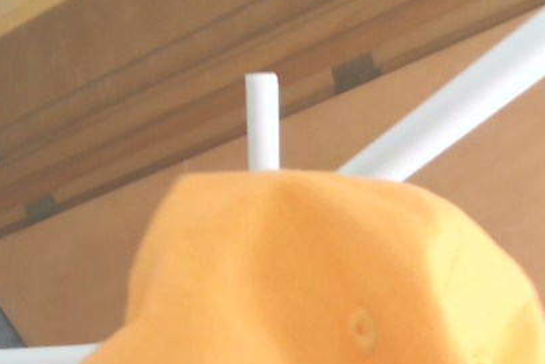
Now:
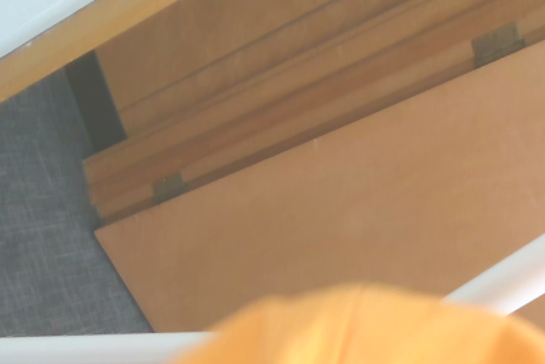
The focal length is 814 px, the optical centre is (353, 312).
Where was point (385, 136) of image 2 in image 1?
hidden
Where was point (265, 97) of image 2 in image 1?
[137, 120]
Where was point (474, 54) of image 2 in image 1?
[334, 81]
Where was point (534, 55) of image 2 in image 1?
[389, 84]
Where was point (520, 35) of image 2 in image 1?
[376, 64]
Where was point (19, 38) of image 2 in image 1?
out of view
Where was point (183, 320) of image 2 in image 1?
[61, 341]
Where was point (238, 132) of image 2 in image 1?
[111, 154]
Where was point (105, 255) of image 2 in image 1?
out of view
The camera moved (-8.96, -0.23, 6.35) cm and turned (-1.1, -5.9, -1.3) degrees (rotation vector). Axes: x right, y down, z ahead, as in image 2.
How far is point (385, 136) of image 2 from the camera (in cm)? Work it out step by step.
Same point in image 1: hidden, so can't triangulate
Estimated depth ≈ 167.0 cm
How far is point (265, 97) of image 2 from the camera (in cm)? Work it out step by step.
Same point in image 1: (137, 120)
Lens distortion: small
With the camera's turn undone = (137, 120) rotated by (1.1, 5.9, 1.3) degrees = (228, 104)
Parallax in x = 228 − 265 = -37 px
Pixels from centre = 228 − 353 = -125 px
Depth = (focal length × move right − pixels from centre × move ahead) ÷ parallax = (814 × (-8.96) − (-125) × 6.35) ÷ (-37) = (-7293.44 − (-793.75)) ÷ (-37) = -6499.69 ÷ (-37) = 175.7 cm
